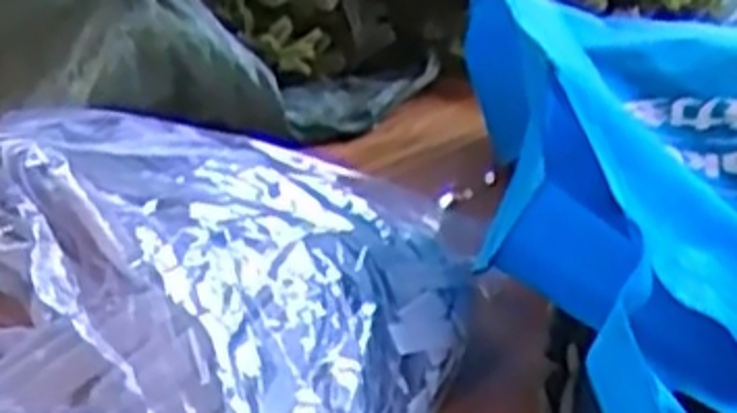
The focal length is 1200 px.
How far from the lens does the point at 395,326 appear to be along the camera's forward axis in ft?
1.552

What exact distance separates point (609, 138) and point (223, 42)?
266 mm

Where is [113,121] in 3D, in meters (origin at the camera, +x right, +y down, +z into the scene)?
(-0.119, -0.039, 0.562)

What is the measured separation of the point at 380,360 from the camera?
451 mm

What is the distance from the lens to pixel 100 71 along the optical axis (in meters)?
0.699

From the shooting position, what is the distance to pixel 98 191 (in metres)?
0.488

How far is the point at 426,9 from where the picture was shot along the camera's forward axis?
32.59 inches

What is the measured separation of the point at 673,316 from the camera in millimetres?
509

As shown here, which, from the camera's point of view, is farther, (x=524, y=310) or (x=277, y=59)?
(x=277, y=59)

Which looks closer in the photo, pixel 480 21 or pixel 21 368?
pixel 21 368

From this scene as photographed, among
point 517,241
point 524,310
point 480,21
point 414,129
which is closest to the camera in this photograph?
point 517,241

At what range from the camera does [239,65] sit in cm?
70.1

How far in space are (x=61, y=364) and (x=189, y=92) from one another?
0.944 ft

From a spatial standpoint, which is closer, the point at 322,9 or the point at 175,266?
the point at 175,266

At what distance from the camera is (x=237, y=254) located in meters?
0.448

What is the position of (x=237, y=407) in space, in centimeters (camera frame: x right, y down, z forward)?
(-4.0, 6.1, 36.3)

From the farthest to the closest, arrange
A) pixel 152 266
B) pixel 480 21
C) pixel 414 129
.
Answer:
1. pixel 414 129
2. pixel 480 21
3. pixel 152 266

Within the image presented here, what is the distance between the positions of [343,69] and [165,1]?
0.136 m

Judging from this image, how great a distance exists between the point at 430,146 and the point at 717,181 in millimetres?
186

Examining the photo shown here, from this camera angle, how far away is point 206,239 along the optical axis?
44.5 cm

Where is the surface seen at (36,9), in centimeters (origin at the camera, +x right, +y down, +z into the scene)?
(-20.6, -12.2, 75.2)

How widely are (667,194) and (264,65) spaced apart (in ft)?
0.873

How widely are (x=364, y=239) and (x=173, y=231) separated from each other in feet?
0.318
